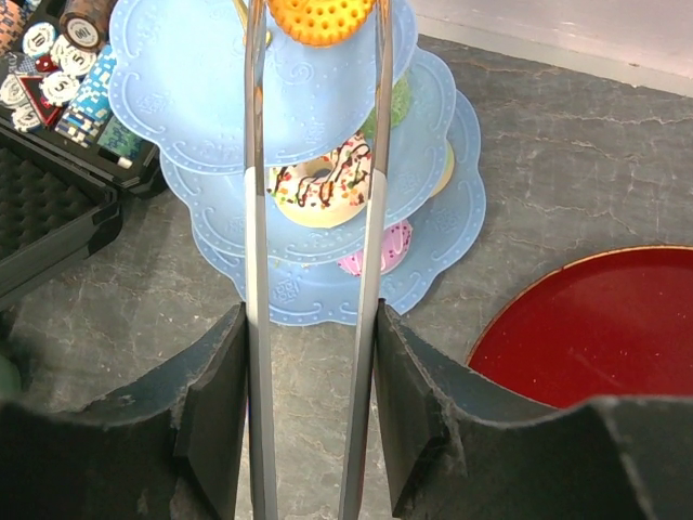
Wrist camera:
### Along the viewing direction, how far away is pixel (112, 55)? Reply in plain English.
Pixel (112, 55) sits about 420mm away.

### What distance is pixel (416, 225) from the camera at? Reply in plain English.
That's 396mm.

### Need depth of pixel (544, 22) from the camera. Reply in plain English.
Close to 411mm.

### How much distance separates the camera from pixel (53, 225)? Reply in plain English.
About 390mm.

### Tell me how far into the scene pixel (321, 42) sits, measured from the camera. Reply in plain English.
Pixel (321, 42) sits about 176mm away.

### From where the camera stands, is pixel (88, 317) or pixel (421, 82) closer? Reply in plain English.
Should be pixel (421, 82).

